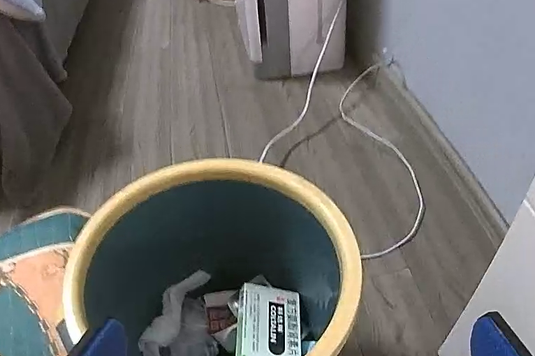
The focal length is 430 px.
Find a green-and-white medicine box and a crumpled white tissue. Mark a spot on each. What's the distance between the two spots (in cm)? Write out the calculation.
Green-and-white medicine box: pixel (271, 333), depth ~ 46.9 cm
Crumpled white tissue: pixel (175, 326), depth ~ 48.3 cm
Offset in the image plane ~ 11.6 cm
Depth offset = 48.3 - 46.9 = 1.4 cm
Straight-line distance = sqrt(offset in the image plane**2 + depth offset**2) = sqrt(11.6**2 + 1.4**2) = 11.7 cm
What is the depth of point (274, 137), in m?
0.89
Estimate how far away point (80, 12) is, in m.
1.21
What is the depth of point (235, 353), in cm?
49.6
